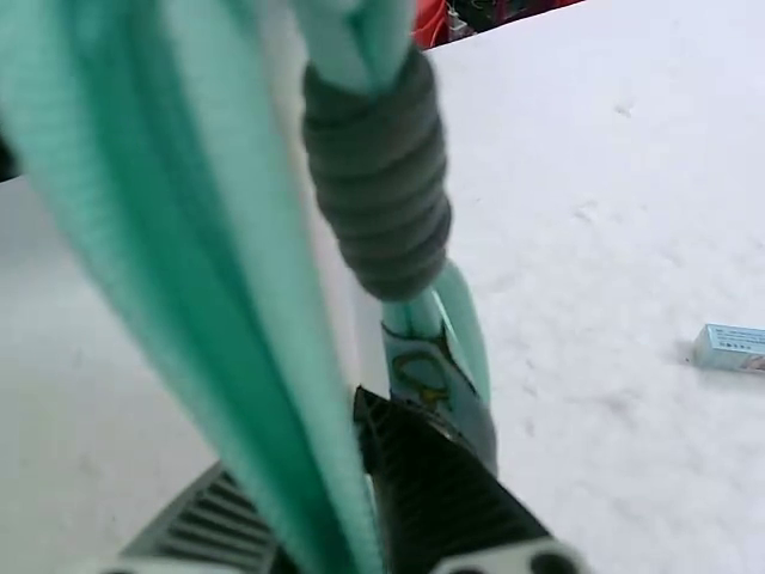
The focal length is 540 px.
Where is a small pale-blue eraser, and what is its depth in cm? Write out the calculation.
Location: (729, 347)
Edges: (726, 371), (731, 326)
Span in pixels = sqrt((731 - 726)^2 + (371 - 326)^2) = 45 px
Real span ≈ 2.2 cm
Depth = focal length * real span / span in pixels = 540 * 2.2 / 45 = 26.4 cm
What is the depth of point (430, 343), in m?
0.128
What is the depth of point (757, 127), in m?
0.384
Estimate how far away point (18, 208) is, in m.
0.369
